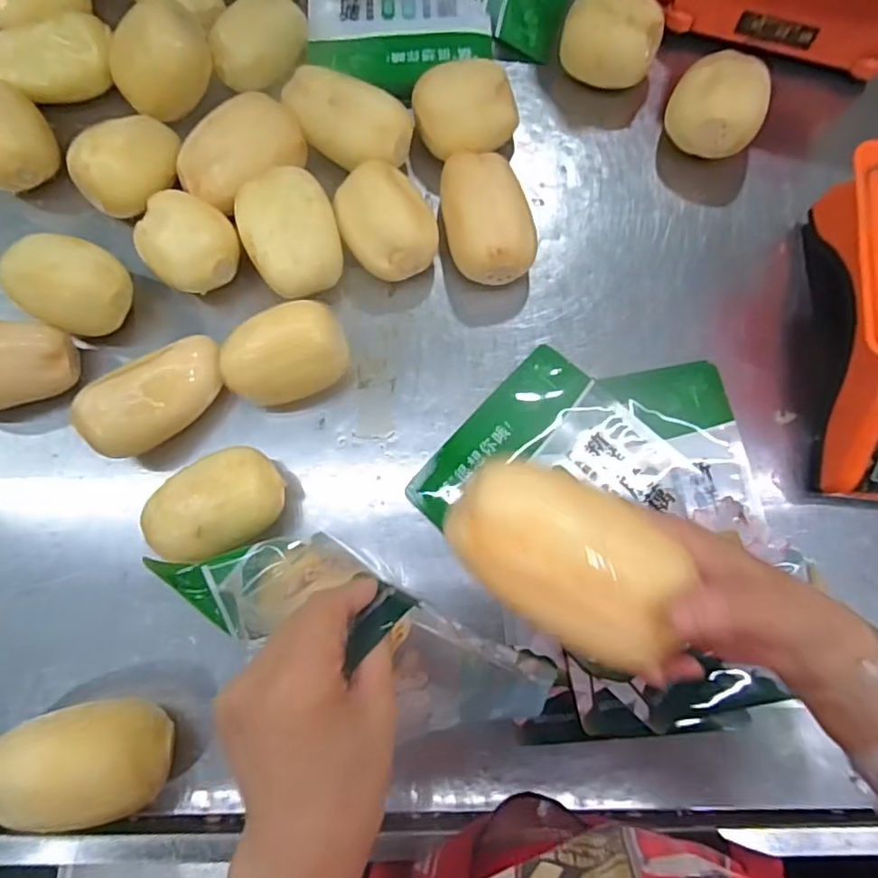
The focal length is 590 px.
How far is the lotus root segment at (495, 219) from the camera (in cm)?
57.8
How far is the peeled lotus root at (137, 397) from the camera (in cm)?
53.4
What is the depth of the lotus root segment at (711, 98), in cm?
60.5
